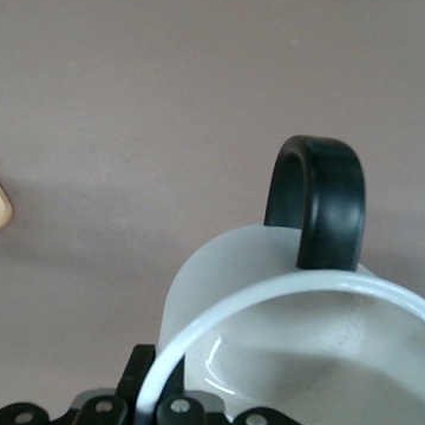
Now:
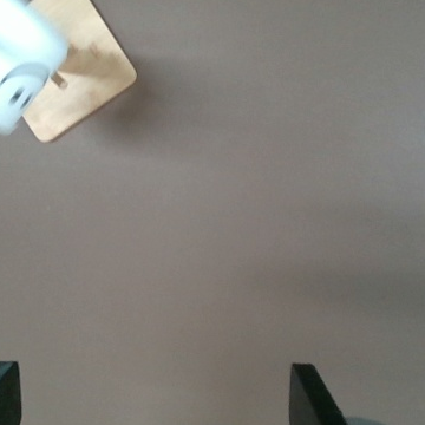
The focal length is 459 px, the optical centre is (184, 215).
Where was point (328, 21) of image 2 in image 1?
[324, 134]
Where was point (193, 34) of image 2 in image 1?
[103, 150]
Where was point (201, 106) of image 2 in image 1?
[114, 266]
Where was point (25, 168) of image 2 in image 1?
out of view
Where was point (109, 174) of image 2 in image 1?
out of view
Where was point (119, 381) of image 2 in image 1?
out of view
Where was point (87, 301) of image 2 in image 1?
out of view
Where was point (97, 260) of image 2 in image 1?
out of view
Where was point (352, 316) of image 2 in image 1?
out of view
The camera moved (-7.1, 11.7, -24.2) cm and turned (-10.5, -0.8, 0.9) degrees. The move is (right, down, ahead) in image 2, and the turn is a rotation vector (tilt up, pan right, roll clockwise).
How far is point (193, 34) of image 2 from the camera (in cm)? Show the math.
Same point in image 1: (103, 150)
Lens distortion: small
Corrected for the turn = (103, 150) rotated by (10.5, 0.8, -0.9) degrees = (104, 62)
Shift in x = 104 - 193 = -89 px
Pixels from centre = 104 - 184 = -80 px
Depth = (focal length · move right - pixels from centre · move ahead) / shift = (459 · (-7.1) - (-80) · (-24.2)) / (-89) = (-3258.9 - 1936) / (-89) = -5194.9 / (-89) = 58.4 cm
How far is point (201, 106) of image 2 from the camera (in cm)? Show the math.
Same point in image 1: (114, 266)
Lens distortion: small
Corrected for the turn = (114, 266) rotated by (10.5, 0.8, -0.9) degrees = (121, 183)
Shift in x = 121 - 201 = -80 px
Pixels from centre = 121 - 184 = -63 px
Depth = (focal length · move right - pixels from centre · move ahead) / shift = (459 · (-7.1) - (-63) · (-24.2)) / (-80) = (-3258.9 - 1524.6) / (-80) = -4783.5 / (-80) = 59.8 cm
